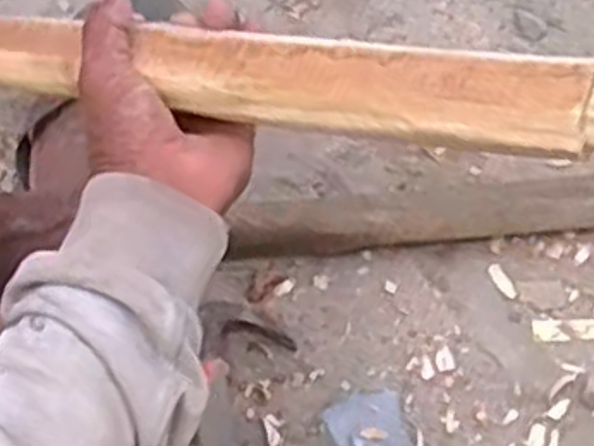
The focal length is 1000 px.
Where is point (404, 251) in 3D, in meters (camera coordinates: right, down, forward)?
(0.081, 0.021, 0.758)

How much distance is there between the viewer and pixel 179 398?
1.404 feet

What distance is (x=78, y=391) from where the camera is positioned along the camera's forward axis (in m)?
0.41

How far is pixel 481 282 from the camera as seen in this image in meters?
0.75

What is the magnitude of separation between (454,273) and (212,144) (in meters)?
0.31

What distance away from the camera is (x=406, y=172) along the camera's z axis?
775 millimetres

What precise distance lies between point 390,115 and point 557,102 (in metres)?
0.08

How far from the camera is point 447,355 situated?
28.75 inches

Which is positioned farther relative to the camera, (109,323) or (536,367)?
(536,367)

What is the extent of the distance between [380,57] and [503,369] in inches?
13.41

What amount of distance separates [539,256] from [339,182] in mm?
162

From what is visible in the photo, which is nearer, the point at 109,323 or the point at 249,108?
the point at 109,323

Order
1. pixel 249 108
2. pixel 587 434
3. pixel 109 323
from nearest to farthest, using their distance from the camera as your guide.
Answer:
1. pixel 109 323
2. pixel 249 108
3. pixel 587 434

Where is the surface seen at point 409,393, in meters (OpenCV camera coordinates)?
(0.080, 0.121, 0.721)

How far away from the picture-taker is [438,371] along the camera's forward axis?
28.61 inches

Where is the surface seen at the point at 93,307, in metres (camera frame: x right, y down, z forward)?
(-0.086, 0.036, 0.427)

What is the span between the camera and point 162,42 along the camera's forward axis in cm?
51.7

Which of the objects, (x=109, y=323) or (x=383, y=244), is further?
(x=383, y=244)

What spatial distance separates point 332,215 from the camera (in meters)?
0.72

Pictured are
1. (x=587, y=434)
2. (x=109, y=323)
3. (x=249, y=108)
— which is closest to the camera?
(x=109, y=323)

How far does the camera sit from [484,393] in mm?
723

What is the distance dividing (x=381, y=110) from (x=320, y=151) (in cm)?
31.2

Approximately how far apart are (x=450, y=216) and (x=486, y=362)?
0.11m
